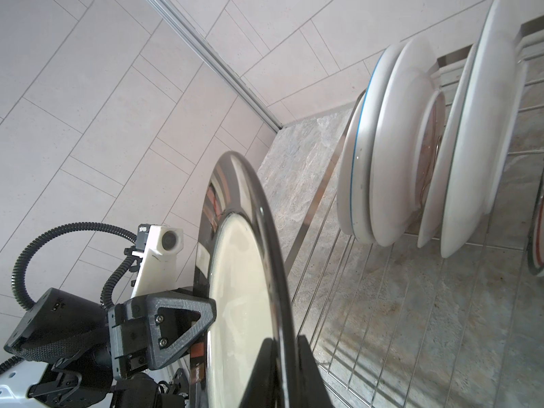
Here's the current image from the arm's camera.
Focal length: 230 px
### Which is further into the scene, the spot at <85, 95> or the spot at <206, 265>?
the spot at <85, 95>

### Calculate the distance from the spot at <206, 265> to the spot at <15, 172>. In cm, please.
63.5 centimeters

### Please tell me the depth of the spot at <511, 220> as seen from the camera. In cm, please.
24.4 centimeters

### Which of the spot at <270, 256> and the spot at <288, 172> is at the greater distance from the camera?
the spot at <288, 172>

